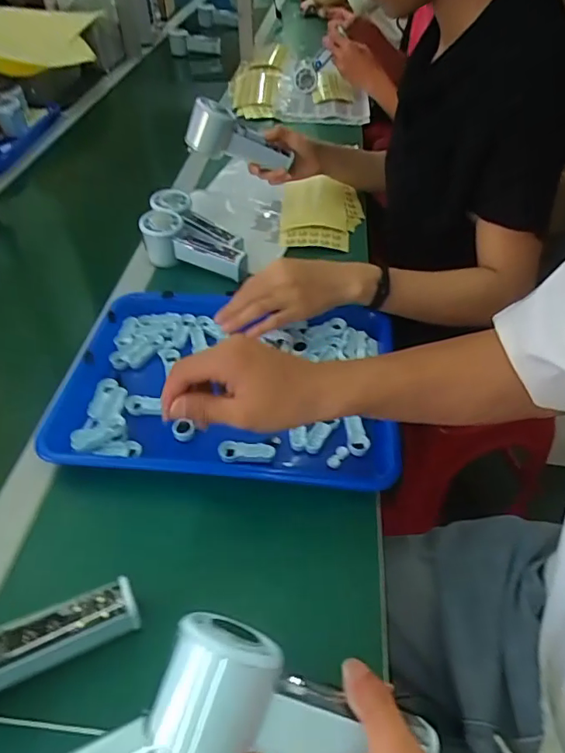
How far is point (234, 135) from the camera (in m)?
0.666
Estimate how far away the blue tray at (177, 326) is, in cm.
51.8
